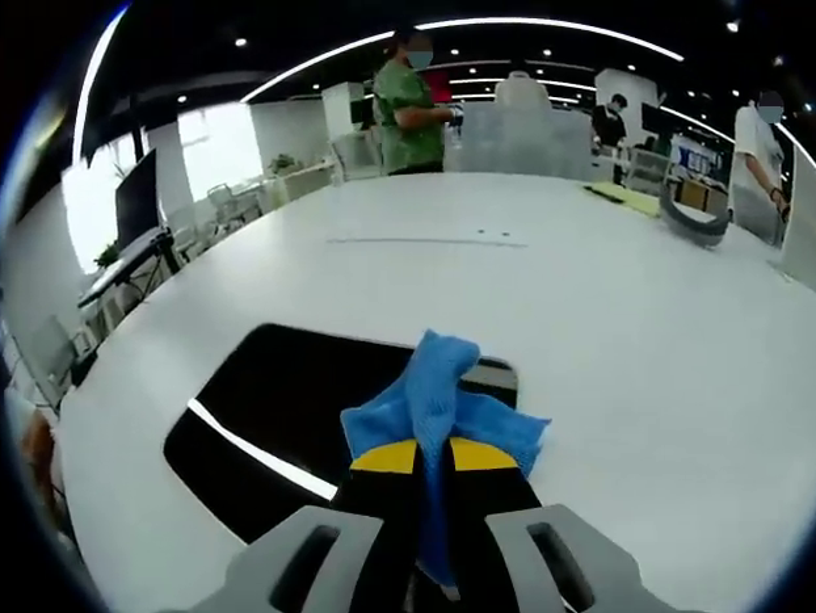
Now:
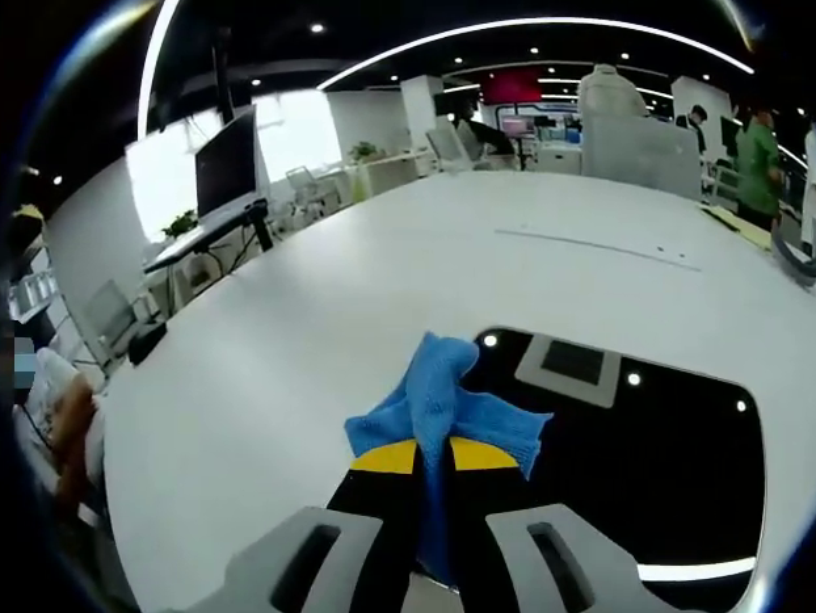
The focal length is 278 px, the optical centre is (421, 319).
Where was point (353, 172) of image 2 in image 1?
[271, 186]
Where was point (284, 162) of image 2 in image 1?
[206, 179]
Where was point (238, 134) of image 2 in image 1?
[146, 171]
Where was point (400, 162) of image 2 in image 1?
[317, 171]
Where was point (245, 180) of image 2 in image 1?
[151, 215]
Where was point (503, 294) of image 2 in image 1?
[292, 296]
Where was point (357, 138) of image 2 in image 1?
[278, 150]
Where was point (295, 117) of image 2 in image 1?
[219, 132]
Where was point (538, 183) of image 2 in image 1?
[408, 185]
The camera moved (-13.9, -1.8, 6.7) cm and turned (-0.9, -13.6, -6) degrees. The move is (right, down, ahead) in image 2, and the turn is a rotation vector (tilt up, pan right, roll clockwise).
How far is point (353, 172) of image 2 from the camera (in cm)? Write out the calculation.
Same point in image 1: (271, 186)
Lens distortion: too large to triangulate
Estimated depth ≈ 340.8 cm
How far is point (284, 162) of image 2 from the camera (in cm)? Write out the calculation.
Same point in image 1: (206, 179)
Lens distortion: too large to triangulate
Estimated depth ≈ 376.8 cm
